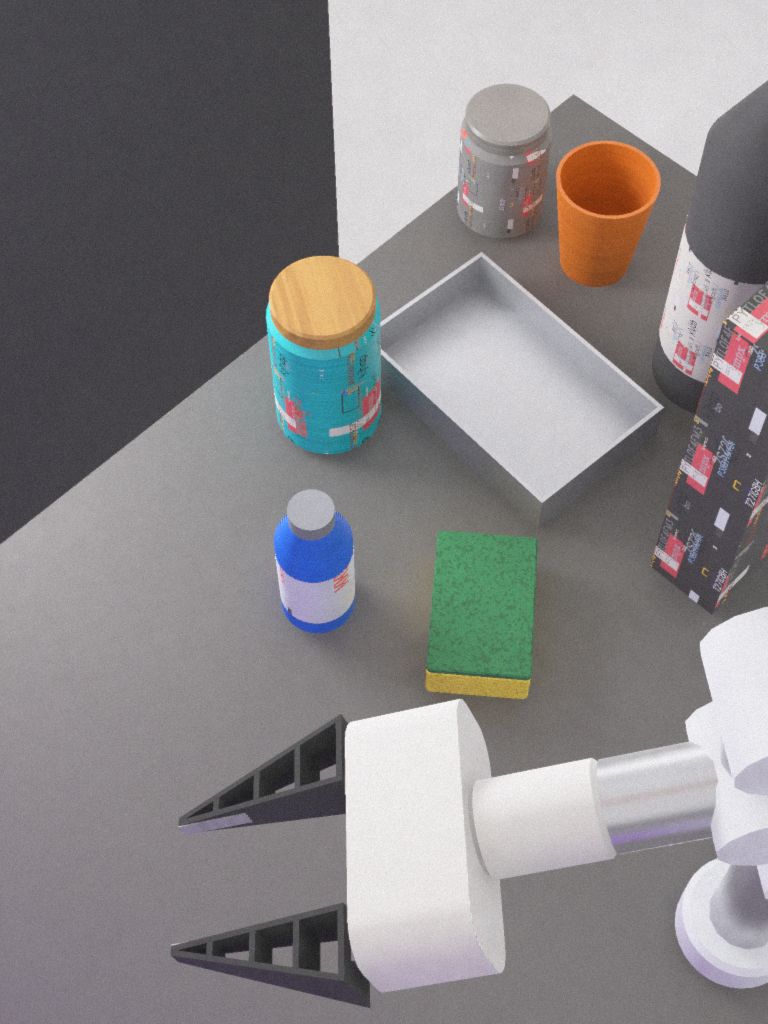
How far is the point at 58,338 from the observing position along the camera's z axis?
5.082ft

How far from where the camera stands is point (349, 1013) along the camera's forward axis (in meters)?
0.934

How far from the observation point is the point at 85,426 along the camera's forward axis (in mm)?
1685

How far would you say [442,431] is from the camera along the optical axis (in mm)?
1138

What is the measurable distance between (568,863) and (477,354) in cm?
56.1

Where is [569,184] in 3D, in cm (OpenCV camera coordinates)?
(14.2, -25.1, 118.7)

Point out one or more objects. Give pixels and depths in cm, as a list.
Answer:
- jar (325, 354): 103.2 cm
- cup (607, 192): 120.7 cm

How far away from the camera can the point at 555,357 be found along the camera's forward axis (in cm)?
118.0

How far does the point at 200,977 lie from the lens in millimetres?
945

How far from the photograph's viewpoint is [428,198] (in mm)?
2197

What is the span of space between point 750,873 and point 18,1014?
1.456 feet

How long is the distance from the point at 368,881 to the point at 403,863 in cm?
1.8

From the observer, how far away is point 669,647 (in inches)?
41.65

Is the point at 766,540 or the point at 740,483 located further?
the point at 766,540

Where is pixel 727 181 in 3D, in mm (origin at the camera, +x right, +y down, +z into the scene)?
(214, -206, 963)

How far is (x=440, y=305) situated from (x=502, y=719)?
1.127 feet

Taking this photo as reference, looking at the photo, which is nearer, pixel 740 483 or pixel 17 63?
pixel 740 483

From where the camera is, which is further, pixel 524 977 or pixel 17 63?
pixel 17 63
